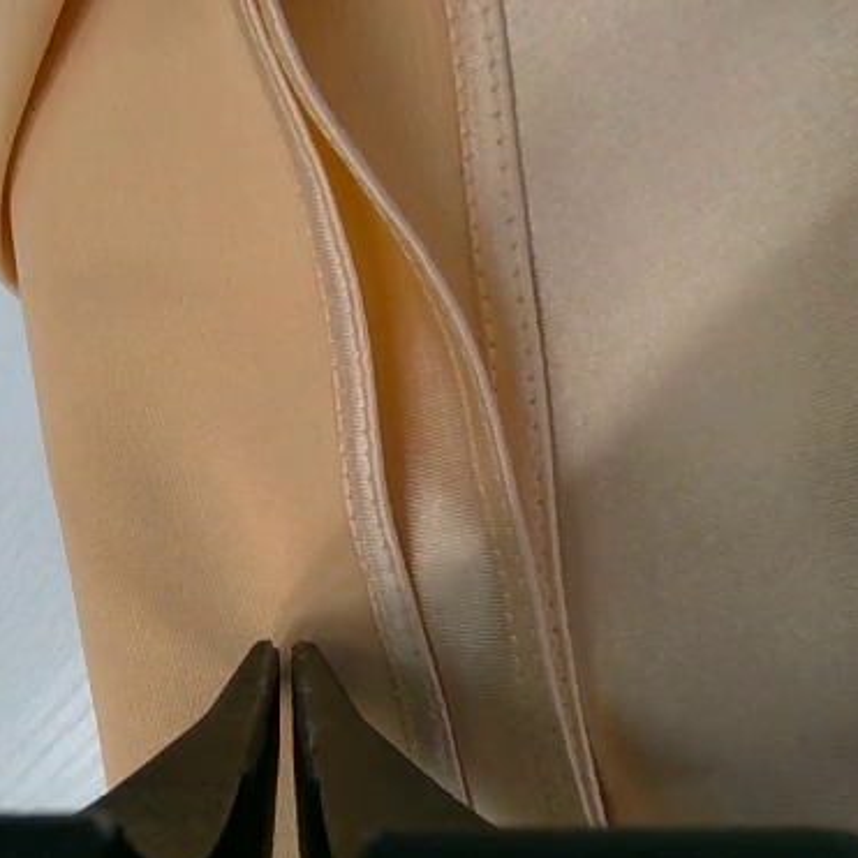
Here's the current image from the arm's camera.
### you're the gripper. is the cloth at 558,357 less than 3 cm from your fingertips?
No

